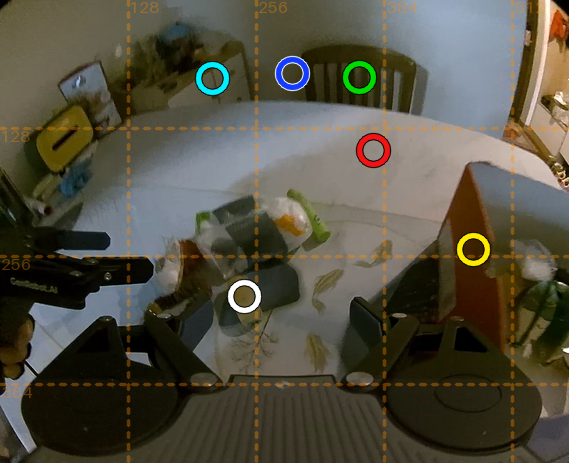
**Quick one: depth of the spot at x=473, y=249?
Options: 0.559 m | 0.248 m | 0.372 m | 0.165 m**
0.165 m

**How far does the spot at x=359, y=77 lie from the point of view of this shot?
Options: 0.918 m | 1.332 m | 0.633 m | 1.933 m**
0.918 m

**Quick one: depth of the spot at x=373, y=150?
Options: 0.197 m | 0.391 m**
0.391 m

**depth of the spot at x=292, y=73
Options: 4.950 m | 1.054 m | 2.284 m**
1.054 m

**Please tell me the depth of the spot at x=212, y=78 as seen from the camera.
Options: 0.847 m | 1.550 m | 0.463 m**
0.847 m

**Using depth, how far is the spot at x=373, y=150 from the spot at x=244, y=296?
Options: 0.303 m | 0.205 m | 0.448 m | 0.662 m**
0.303 m

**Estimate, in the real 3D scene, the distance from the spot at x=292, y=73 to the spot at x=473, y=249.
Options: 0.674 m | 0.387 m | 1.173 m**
1.173 m

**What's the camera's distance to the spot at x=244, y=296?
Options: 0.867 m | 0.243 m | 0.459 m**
0.243 m

